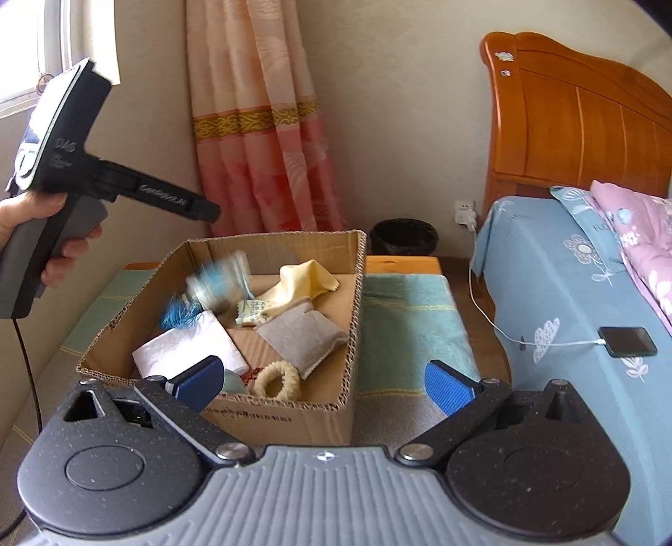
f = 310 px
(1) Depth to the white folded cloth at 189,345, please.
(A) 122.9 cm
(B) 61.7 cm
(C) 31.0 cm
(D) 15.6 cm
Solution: C
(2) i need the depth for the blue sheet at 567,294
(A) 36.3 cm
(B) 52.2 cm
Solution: B
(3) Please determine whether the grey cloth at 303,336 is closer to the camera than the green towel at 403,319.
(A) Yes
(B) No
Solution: A
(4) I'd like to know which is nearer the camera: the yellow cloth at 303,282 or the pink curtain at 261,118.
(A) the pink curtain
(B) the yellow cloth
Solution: B
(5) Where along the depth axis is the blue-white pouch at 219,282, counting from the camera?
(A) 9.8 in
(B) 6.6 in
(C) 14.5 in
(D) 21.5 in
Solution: C
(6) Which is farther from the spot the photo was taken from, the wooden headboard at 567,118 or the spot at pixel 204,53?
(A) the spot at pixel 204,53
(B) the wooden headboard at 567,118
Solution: B
